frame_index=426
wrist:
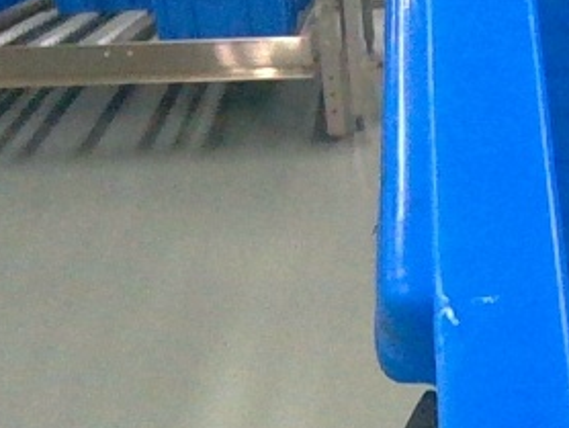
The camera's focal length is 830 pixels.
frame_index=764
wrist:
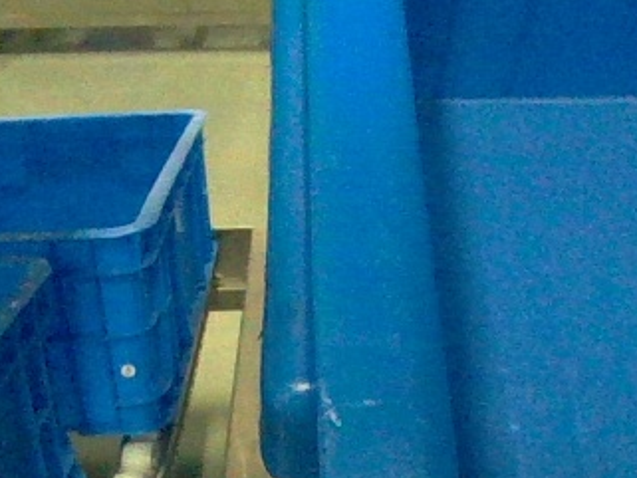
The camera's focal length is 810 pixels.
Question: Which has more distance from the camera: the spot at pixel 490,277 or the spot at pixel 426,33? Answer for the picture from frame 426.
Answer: the spot at pixel 426,33

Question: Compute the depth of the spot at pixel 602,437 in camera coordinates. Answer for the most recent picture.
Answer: approx. 24.7 centimeters

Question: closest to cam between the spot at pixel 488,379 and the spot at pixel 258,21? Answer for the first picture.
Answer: the spot at pixel 488,379

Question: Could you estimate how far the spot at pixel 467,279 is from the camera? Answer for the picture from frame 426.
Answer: approx. 8.8 centimeters

